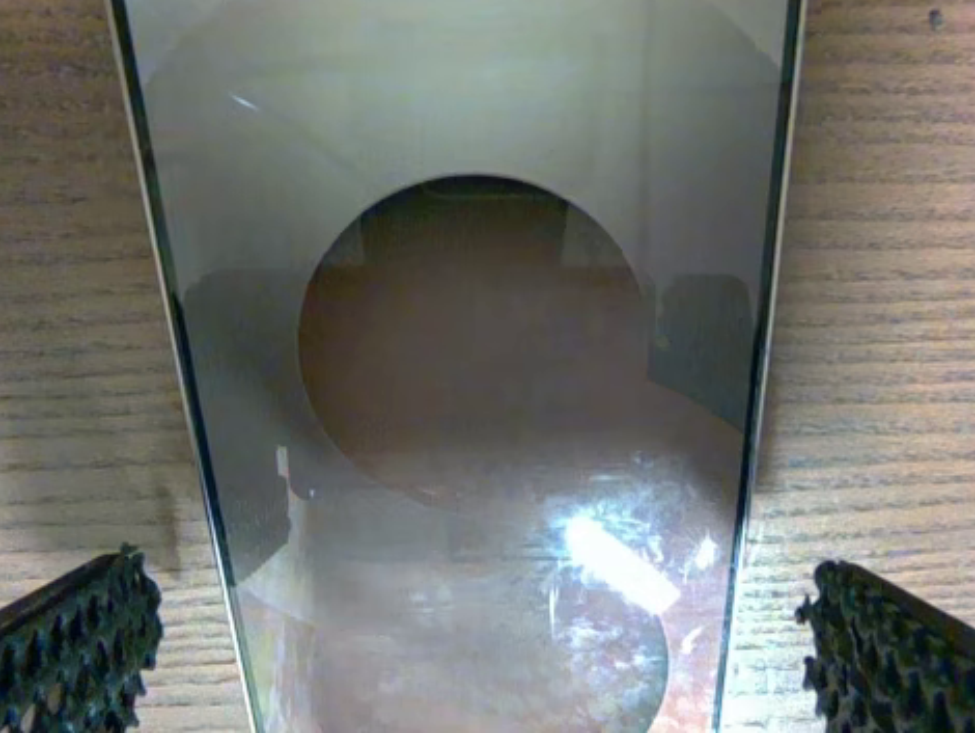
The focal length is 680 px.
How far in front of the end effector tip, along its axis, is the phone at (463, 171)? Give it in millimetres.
The phone at (463, 171): 16 millimetres.
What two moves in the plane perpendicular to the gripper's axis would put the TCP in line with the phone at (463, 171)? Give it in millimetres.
It's 3 millimetres left and 56 millimetres up in the gripper's frame.
